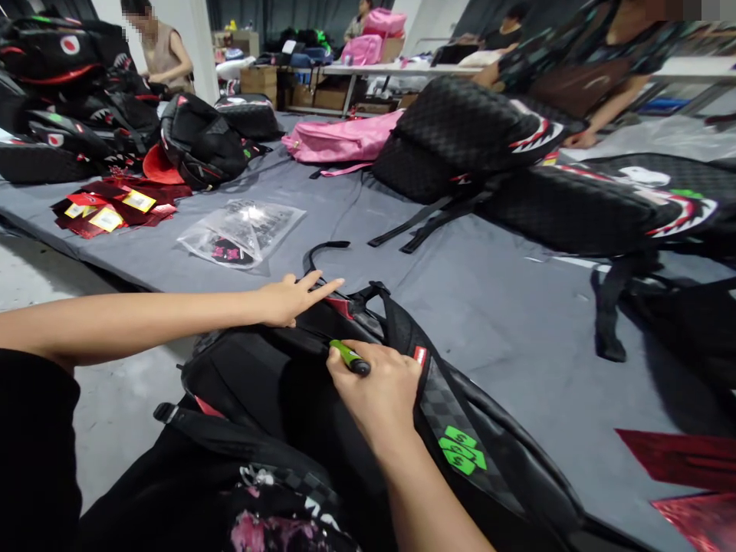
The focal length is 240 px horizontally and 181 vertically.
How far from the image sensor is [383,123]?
42.15 inches

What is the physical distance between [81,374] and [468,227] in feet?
5.70

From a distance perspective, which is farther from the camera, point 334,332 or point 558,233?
point 558,233

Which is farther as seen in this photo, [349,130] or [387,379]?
[349,130]

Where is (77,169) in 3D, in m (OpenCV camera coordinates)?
(-1.022, -0.549, 0.555)

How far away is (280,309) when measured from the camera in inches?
11.11

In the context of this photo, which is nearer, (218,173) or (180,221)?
(180,221)

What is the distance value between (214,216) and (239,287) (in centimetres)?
25.2

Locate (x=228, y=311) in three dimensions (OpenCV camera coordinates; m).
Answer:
(-0.133, 0.050, 0.217)

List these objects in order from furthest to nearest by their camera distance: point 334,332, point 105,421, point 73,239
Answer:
1. point 105,421
2. point 73,239
3. point 334,332

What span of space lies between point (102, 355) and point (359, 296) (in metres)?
0.36

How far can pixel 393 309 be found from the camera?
402 millimetres

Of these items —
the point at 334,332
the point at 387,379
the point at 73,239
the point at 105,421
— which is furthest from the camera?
the point at 105,421

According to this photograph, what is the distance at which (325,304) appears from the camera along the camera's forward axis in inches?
14.74

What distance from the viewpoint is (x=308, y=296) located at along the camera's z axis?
340 millimetres

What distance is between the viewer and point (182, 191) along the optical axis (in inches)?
27.04

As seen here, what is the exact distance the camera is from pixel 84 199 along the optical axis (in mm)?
425

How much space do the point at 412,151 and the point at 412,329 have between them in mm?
709

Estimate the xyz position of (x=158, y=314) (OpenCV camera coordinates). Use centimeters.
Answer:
(-17.5, 4.6, 16.2)

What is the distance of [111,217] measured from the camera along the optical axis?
48.4cm

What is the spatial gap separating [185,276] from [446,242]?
27.00 inches

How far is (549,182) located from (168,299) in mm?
910

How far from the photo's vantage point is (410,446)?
264mm
